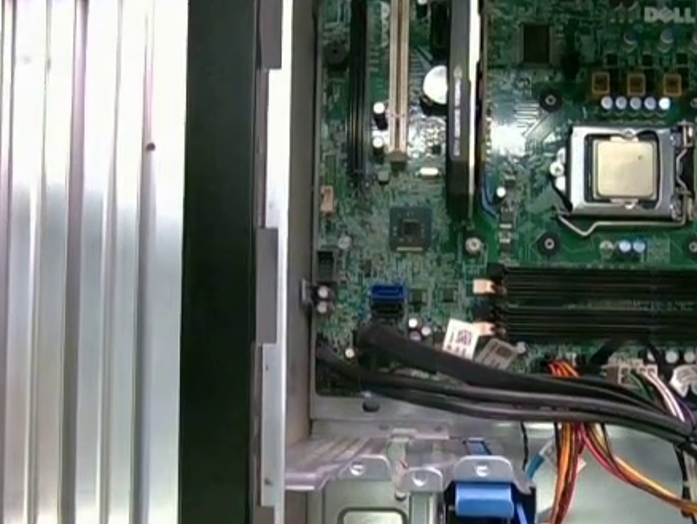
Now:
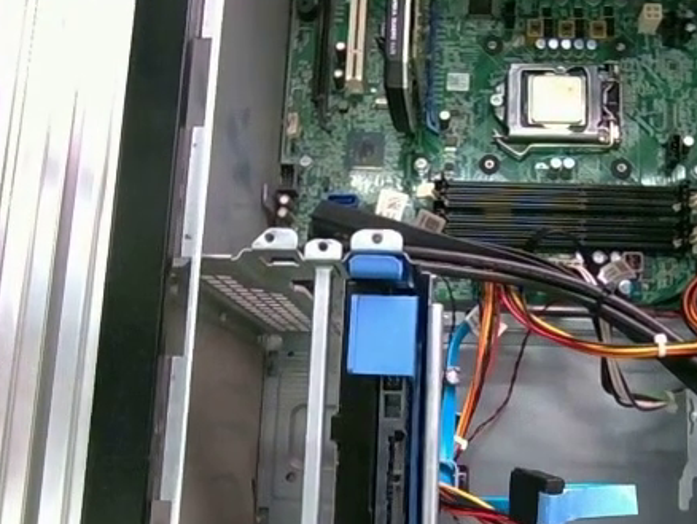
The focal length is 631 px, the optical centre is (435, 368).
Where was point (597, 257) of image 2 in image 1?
[670, 356]
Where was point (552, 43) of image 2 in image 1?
[620, 102]
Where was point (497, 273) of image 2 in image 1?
[579, 413]
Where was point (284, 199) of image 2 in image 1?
[323, 292]
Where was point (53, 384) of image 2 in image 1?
[75, 486]
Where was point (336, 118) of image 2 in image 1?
[376, 190]
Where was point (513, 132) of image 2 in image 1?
[576, 209]
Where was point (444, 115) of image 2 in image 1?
[501, 191]
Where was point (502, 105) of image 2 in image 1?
[563, 175]
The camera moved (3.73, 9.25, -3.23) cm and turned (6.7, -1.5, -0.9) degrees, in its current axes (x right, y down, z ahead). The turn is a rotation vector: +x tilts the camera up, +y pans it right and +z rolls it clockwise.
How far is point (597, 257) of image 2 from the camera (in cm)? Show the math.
Same point in image 1: (670, 356)
Lens distortion: small
Corrected for the turn = (670, 356) rotated by (-6.7, 1.5, 0.9) degrees = (690, 434)
Disparity in y = 434 - 257 = 177 px
Pixels from centre = 434 - 368 = 66 px
Depth = (focal length × move down - pixels from centre × move ahead) / disparity = (631 × 9.25 - 66 × (-3.23)) / 177 = (5836.75 - (-213.18)) / 177 = 6049.93 / 177 = 34.2 cm
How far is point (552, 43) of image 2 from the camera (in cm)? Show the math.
Same point in image 1: (620, 102)
Lens distortion: small
Corrected for the turn = (620, 102) rotated by (-6.7, 1.5, 0.9) degrees = (634, 186)
Disparity in y = 186 - 43 = 143 px
Pixels from centre = 186 - 368 = -182 px
Depth = (focal length × move down - pixels from centre × move ahead) / disparity = (631 × 9.25 - (-182) × (-3.23)) / 143 = (5836.75 - 587.86) / 143 = 5248.89 / 143 = 36.7 cm
